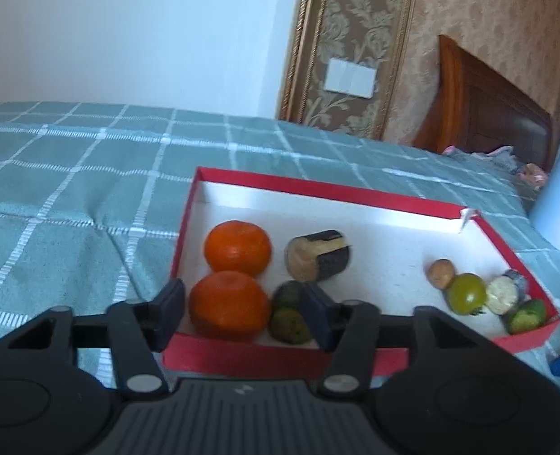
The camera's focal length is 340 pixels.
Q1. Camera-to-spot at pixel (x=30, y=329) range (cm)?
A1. About 7.2 centimetres.

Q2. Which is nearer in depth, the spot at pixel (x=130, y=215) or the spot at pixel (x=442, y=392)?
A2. The spot at pixel (x=442, y=392).

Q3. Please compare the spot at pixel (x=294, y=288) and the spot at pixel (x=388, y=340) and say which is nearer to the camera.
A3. The spot at pixel (x=388, y=340).

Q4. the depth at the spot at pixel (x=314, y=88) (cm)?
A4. About 81.8 centimetres.

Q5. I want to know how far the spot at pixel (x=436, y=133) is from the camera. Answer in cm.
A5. About 107.7 centimetres.

